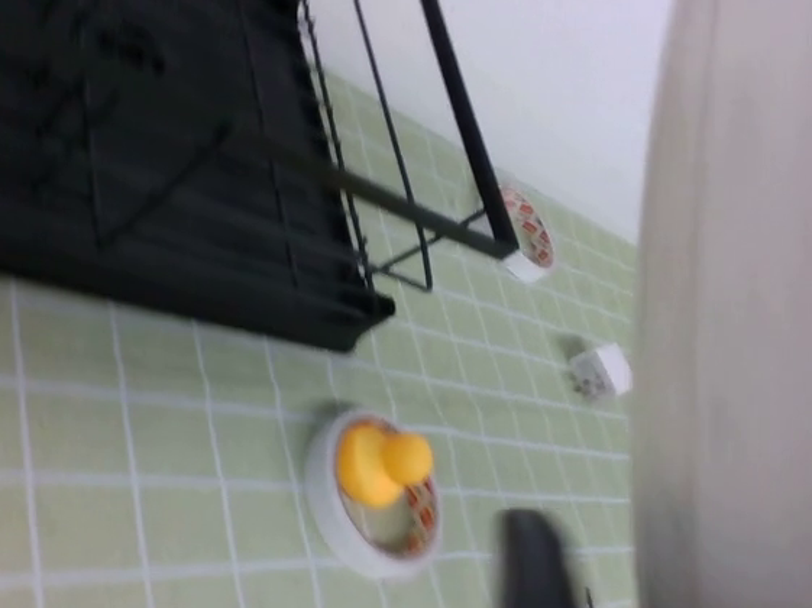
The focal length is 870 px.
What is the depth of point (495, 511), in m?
0.592
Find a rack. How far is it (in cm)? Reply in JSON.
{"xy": [130, 151], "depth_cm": 47.5}
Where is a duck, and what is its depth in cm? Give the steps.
Pixel: (381, 462)
Edges: (337, 464), (432, 464)
Size in the image = 432 - 337 = 95 px
Real size: about 5.0 cm
Depth = focal length * real size / size in the image = 870 * 5.0 / 95 = 45.8 cm
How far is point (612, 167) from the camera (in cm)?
92.4
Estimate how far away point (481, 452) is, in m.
0.614
